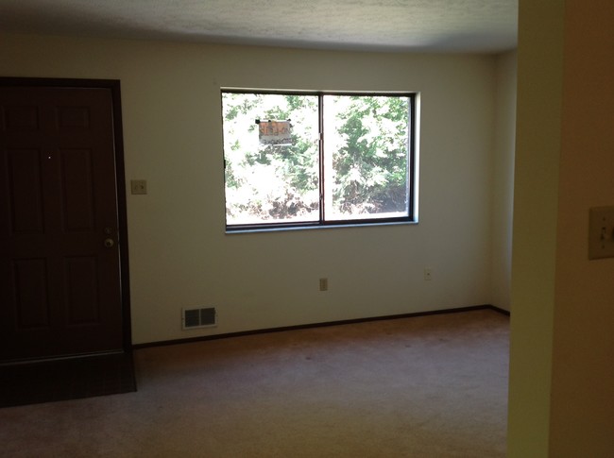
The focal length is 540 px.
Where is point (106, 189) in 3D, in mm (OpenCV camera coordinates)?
(-1491, -295, 4035)

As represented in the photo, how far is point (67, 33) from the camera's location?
3764 millimetres

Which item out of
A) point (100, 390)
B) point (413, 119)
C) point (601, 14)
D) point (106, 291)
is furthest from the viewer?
point (413, 119)

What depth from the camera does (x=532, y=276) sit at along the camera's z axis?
120 centimetres

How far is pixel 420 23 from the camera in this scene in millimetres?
3646

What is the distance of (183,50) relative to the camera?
4117 millimetres

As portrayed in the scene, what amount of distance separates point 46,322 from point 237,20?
255cm

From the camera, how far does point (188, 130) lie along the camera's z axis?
4184 millimetres

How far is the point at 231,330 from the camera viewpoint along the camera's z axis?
446 centimetres

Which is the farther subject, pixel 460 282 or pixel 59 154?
pixel 460 282

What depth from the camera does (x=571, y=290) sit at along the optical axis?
1.18m

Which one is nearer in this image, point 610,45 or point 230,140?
point 610,45

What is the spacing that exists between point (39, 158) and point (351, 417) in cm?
280

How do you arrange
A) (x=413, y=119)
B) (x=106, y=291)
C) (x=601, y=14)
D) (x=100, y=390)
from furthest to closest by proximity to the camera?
(x=413, y=119), (x=106, y=291), (x=100, y=390), (x=601, y=14)

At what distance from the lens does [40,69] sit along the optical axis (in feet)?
12.5

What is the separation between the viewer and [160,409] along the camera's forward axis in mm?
3172

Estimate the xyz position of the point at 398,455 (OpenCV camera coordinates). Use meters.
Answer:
(0.44, 1.09, 2.62)

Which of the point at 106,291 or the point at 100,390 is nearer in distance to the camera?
the point at 100,390

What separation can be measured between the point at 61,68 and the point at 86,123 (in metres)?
0.41

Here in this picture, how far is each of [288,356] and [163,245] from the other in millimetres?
1285

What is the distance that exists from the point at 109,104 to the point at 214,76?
81 cm

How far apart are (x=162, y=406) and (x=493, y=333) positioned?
271cm

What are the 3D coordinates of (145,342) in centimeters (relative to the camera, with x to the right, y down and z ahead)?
(-126, 88, 424)
